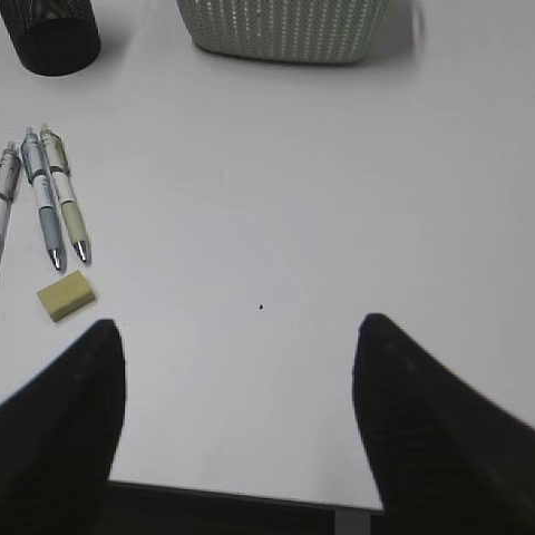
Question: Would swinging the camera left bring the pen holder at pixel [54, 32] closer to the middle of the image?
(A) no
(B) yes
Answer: B

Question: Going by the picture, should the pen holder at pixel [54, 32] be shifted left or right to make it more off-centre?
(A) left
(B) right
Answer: A

